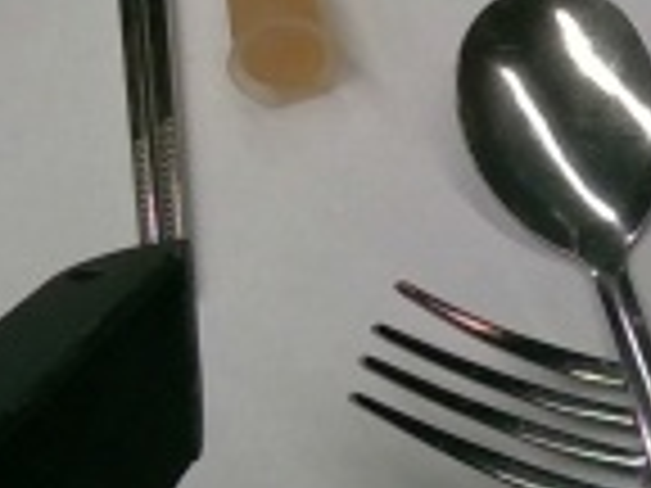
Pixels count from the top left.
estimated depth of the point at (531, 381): 5.8 in
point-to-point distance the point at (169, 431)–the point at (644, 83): 4.3 in
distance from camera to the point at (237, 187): 7.3 in
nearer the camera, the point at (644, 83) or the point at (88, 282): The point at (88, 282)
